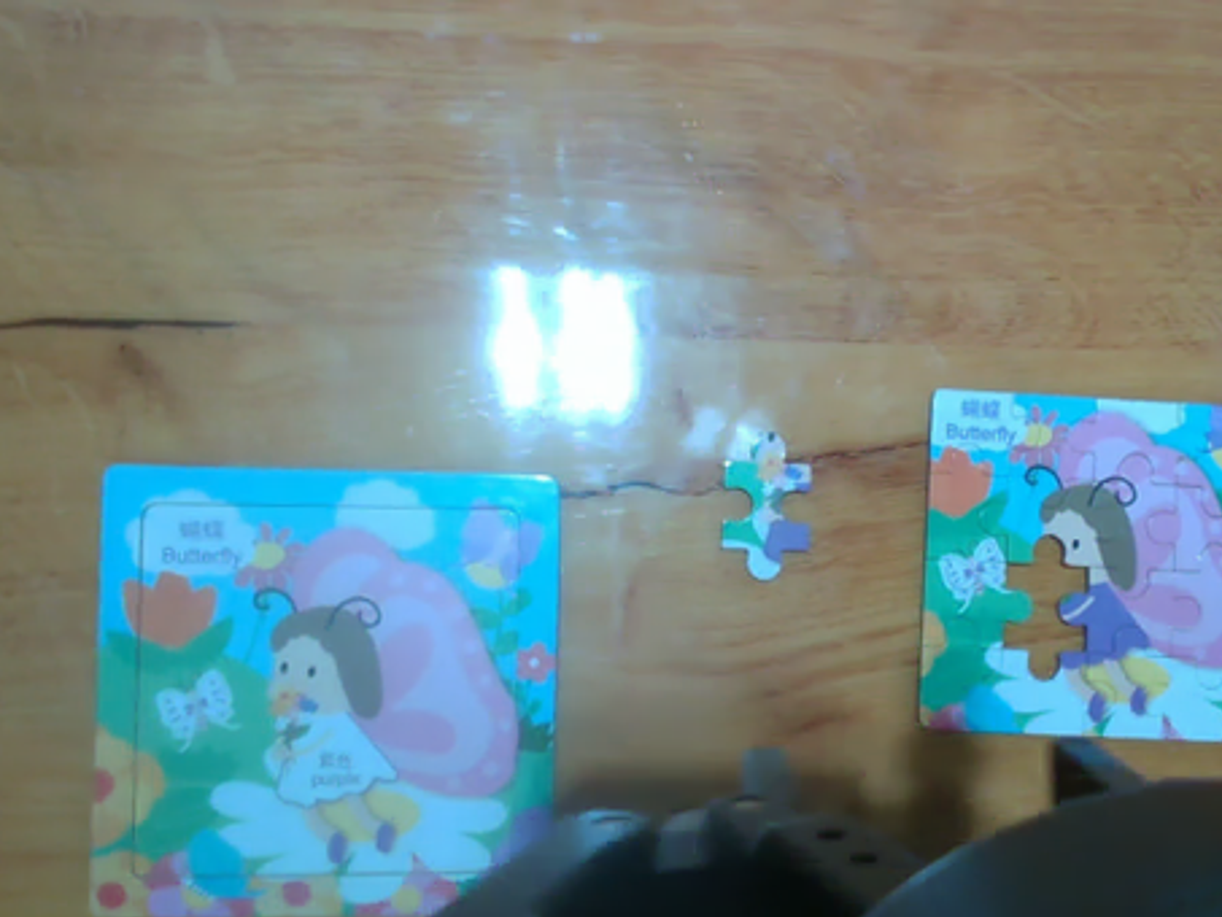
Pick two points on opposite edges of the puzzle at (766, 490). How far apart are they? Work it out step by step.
Actual size ≈ 5.1 cm
Endpoints: (763, 578), (769, 433)
Apparent size = sqrt((769 - 763)^2 + (578 - 433)^2) = 145 px
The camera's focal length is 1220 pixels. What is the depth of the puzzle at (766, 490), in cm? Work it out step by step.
Distance from the camera = focal length * actual size / apparent size = 1220 * 5.1 / 145 = 42.9 cm
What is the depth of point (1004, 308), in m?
0.44
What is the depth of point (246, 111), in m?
0.41
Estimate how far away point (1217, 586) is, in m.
0.44
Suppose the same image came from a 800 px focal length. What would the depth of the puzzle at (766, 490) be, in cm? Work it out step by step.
Distance from the camera = focal length * actual size / apparent size = 800 * 5.1 / 145 = 28.1 cm
